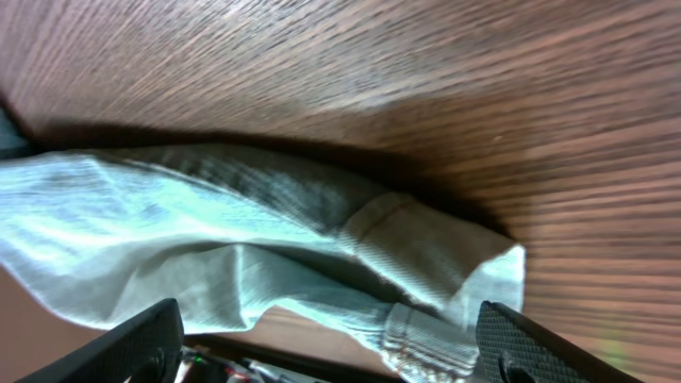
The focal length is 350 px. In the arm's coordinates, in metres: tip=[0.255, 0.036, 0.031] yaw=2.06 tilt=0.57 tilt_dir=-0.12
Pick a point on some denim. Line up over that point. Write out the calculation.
Denim: at (237, 229)
Where the gripper would land: (363, 246)
Gap right in the picture ≈ -0.055 m
Gap up in the picture ≈ -0.026 m (measured parallel to the ground, though from here the point appears above the landing spot)
Picture right, in the arm's axes = (cos(yaw), sin(yaw)) = (cos(2.06), sin(2.06)) = (-0.470, 0.883)
Picture up, in the arm's axes = (-sin(yaw), cos(yaw)) = (-0.883, -0.470)
Move = gap right · picture right + gap up · picture up = -0.055 · (-0.470, 0.883) + (-0.026) · (-0.883, -0.470) = (0.049, -0.036) m
New position = tip + move = (0.255, 0.036) + (0.049, -0.036) = (0.304, 0.000) m
Length of the move = √(0.049² + (-0.036)²) = 0.061 m
Already lined up (within 0.02 m)? 0.061 ≥ 0.02, so no
